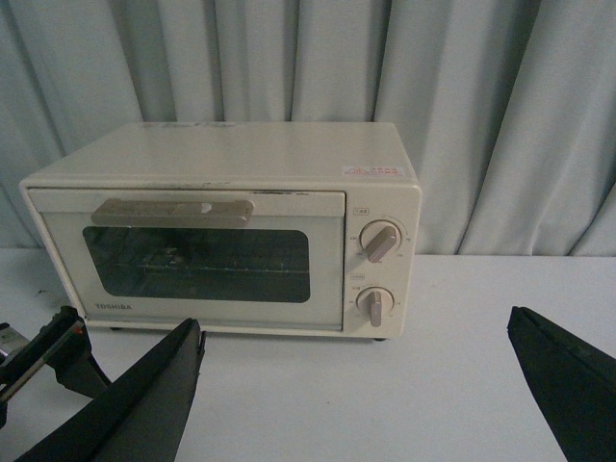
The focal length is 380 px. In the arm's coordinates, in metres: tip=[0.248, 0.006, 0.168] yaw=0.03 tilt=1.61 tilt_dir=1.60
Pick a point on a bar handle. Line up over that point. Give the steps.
Bar handle: pixel (173, 212)
Where the gripper would land: below the image
Offset right in the image ≈ -0.121 m
Offset up in the image ≈ 0.211 m
Image right, in the arm's axes = (cos(yaw), sin(yaw)) = (cos(0.03), sin(0.03)) = (1.000, 0.030)
Image up, in the arm's axes = (-sin(yaw), cos(yaw)) = (-0.030, 1.000)
Move = offset right * image right + offset up * image up = -0.121 * (1.000, 0.030) + 0.211 * (-0.030, 1.000) = (-0.127, 0.207) m
Target = tip + move = (0.248, 0.006) + (-0.127, 0.207) = (0.121, 0.213) m
Length of the move = sqrt((-0.127)^2 + 0.207^2) = 0.243 m
Lined up already (within 0.02 m)? 0.243 >= 0.02, so no
